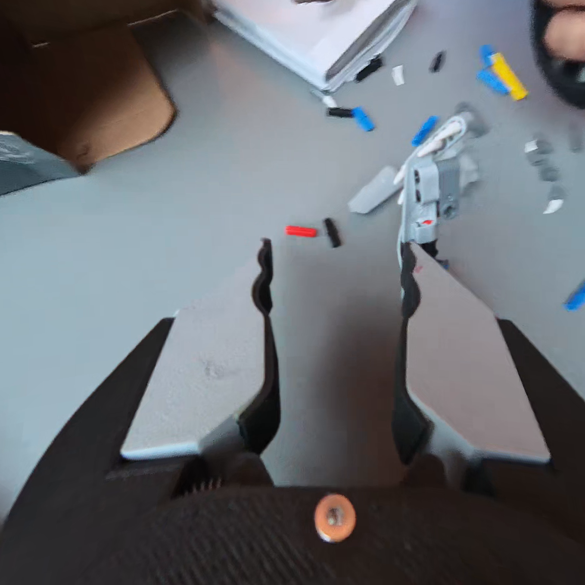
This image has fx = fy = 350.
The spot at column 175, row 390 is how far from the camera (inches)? 3in
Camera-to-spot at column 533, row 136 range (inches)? 8in
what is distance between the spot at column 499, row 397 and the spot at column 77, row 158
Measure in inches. 9in
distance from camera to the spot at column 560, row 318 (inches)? 7in
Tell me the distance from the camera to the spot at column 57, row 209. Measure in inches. 7in
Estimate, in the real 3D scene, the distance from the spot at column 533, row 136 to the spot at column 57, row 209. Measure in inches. 11in
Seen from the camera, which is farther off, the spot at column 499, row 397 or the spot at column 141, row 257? the spot at column 141, row 257
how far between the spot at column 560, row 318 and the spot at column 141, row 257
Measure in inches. 9in
